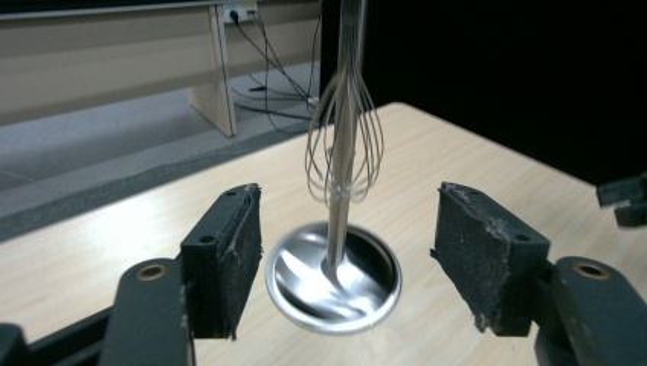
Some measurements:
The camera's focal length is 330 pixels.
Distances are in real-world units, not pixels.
1. How far would I have to move to get from the point at [298, 250] to the point at [148, 166] in a straight line? No need to be exact.
It's about 1.50 metres.
2. Please tell me the depth of the point at [391, 75] as seen from the camera. No need to be exact.
It's about 1.29 metres away.
3. Which of the point at [148, 166] and the point at [444, 170] is at the greater distance from the camera?
My answer is the point at [148, 166].
4. Could you estimate how far the point at [281, 165] is from the camera? No need to be exact.
Roughly 0.52 metres.
